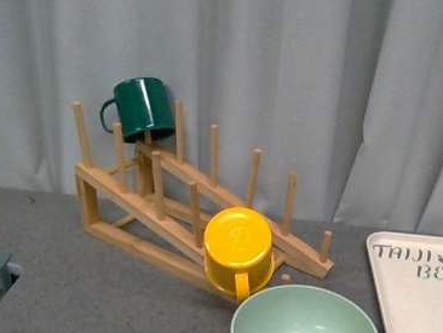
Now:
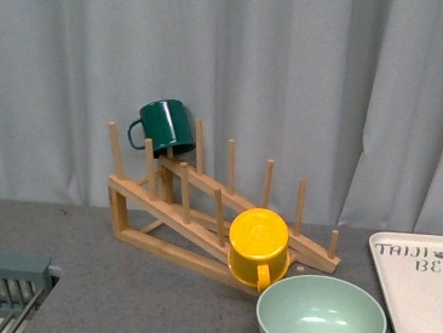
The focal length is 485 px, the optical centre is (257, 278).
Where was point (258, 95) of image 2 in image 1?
[246, 74]
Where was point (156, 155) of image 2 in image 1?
[132, 140]
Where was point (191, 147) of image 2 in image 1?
[171, 131]
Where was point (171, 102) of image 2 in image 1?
[149, 80]
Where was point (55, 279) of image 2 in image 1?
[14, 277]
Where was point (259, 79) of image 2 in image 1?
[248, 56]
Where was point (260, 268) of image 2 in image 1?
[238, 276]
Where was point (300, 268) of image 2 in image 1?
[286, 275]
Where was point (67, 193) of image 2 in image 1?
[36, 178]
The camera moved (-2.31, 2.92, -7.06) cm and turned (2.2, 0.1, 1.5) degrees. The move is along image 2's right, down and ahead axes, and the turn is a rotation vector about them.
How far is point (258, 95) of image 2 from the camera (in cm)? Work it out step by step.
Match in image 1: (246, 74)
Lens distortion: small
Without the rotation = (246, 74) rotated by (-2.2, -0.1, -1.5) degrees = (240, 96)
Shift in x = 240 - 258 = -18 px
Pixels from centre = 240 - 257 = -17 px
Depth = (focal length * move right - pixels from centre * move ahead) / shift = (485 * (-2.31) - (-17) * (-7.06)) / (-18) = (-1120.35 - 120.02) / (-18) = -1240.37 / (-18) = 68.9 cm
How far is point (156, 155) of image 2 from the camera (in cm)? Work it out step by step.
Match in image 1: (132, 140)
Lens distortion: small
Without the rotation = (132, 140) rotated by (-2.2, -0.1, -1.5) degrees = (129, 163)
Shift in x = 129 - 156 = -27 px
Pixels from centre = 129 - 257 = -128 px
Depth = (focal length * move right - pixels from centre * move ahead) / shift = (485 * (-2.31) - (-128) * (-7.06)) / (-27) = (-1120.35 - 903.68) / (-27) = -2024.03 / (-27) = 75.0 cm
